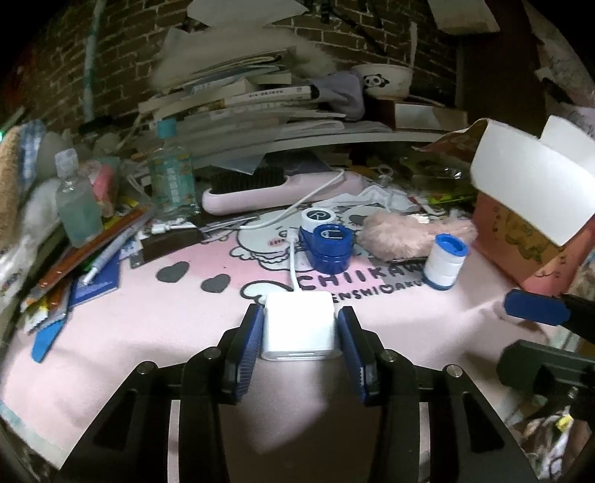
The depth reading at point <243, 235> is 0.21 metres.
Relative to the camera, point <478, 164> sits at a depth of 0.15 metres.
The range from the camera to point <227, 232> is 0.21 metres.
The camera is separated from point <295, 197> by 0.25 metres.
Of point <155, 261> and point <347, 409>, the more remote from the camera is point <155, 261>.
